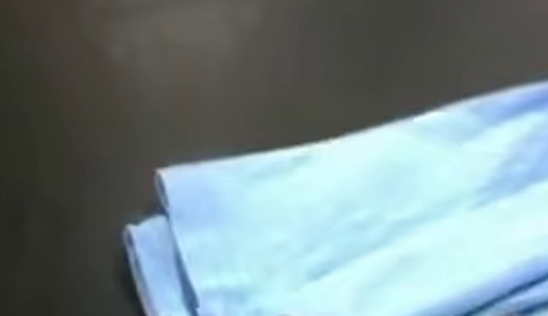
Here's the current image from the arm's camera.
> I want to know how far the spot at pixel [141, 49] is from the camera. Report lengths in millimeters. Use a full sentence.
In this image, the depth of the spot at pixel [141, 49] is roughly 406 mm.
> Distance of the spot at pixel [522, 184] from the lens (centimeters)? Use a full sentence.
The camera sees the spot at pixel [522, 184] at a depth of 30 cm.
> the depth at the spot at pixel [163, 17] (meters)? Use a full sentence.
The range from the camera to the spot at pixel [163, 17] is 0.43 m.
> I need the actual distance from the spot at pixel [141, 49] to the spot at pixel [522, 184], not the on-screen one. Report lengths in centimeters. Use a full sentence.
The 3D distance between the spot at pixel [141, 49] and the spot at pixel [522, 184] comes to 23 cm.
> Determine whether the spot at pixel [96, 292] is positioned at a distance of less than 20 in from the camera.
Yes
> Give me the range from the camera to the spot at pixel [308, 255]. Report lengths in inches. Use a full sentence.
Along the camera's viewing axis, the spot at pixel [308, 255] is 11 in out.
